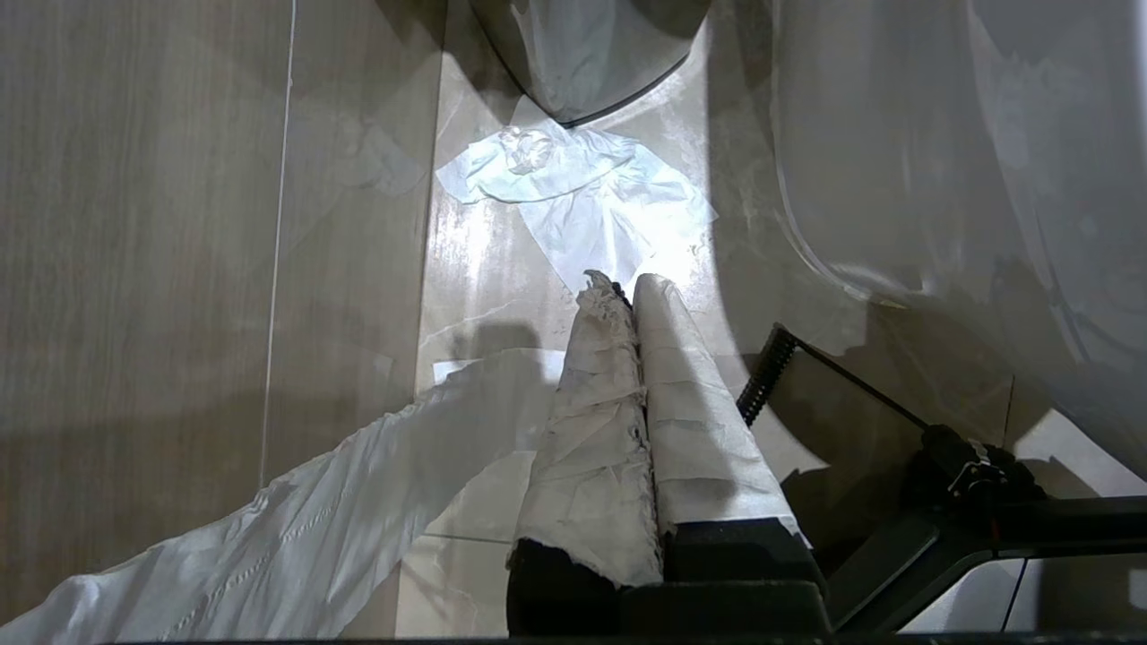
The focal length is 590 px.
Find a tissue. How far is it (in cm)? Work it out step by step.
Location: (582, 193)
Edges: (539, 247), (626, 138)
Apparent size = √((626 - 539)² + (247 - 138)²) = 139 px
Physical size ≈ 12.9 cm
Distance from the camera = focal length × physical size / apparent size = 590 × 12.9 / 139 = 54.8 cm
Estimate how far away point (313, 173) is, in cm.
32.5
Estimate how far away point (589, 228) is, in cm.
54.8
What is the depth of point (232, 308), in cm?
26.5
